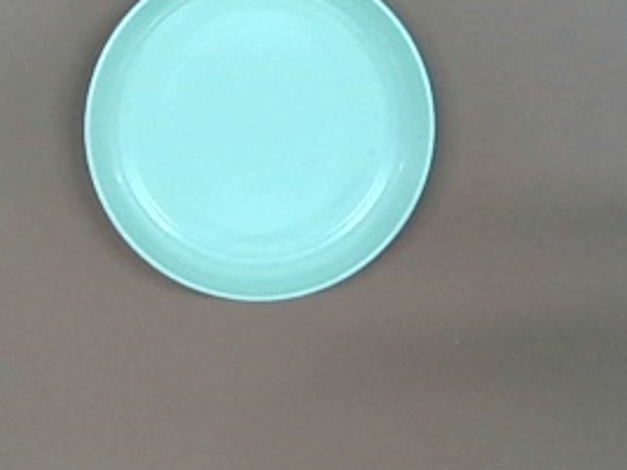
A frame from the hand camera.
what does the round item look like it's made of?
smooth plastic or glazed ceramic, hard to tell which
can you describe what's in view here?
a round, pale turquoise plate sits on a plain grey-brown surface, with its top edge cut off by the frame. the plate is empty and there's nothing else around it.
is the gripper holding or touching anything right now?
no gripper is visible in the photo, and nothing is seen being held or touched.
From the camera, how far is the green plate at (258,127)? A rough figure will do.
roughly 21 inches
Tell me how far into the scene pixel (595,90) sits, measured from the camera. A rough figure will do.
roughly 22 inches
